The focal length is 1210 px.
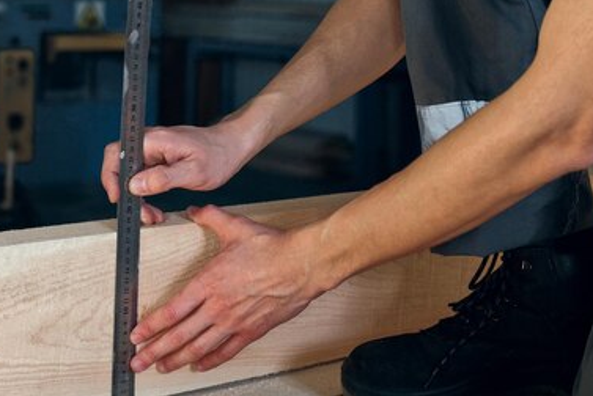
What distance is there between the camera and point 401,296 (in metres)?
1.64

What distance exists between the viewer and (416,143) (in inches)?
170

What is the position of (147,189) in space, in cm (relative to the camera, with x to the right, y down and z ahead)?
(-16, -1, 135)

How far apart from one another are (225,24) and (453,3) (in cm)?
288

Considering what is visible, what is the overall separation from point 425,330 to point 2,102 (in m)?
2.13

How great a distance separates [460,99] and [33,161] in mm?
2196

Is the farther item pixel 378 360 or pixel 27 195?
pixel 27 195

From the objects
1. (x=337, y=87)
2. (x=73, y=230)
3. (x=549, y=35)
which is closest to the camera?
(x=549, y=35)

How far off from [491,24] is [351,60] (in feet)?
0.87

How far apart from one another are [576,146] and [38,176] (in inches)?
98.5

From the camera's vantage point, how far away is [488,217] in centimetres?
125

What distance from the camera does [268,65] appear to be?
4.24m

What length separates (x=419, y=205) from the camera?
1.21m

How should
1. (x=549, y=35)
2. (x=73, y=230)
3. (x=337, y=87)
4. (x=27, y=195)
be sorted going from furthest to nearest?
(x=27, y=195) → (x=337, y=87) → (x=73, y=230) → (x=549, y=35)

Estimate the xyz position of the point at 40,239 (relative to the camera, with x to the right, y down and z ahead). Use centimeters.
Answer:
(-27, 4, 130)

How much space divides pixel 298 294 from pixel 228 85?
295 centimetres

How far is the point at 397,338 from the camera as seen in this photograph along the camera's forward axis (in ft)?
4.76

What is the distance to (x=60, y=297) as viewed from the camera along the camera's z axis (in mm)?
1323

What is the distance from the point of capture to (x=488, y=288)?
1.47m

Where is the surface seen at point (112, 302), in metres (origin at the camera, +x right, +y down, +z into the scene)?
(-0.20, 0.12, 1.37)

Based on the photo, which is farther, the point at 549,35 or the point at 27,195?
the point at 27,195

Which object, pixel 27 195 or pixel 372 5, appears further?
pixel 27 195

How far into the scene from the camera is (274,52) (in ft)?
13.8
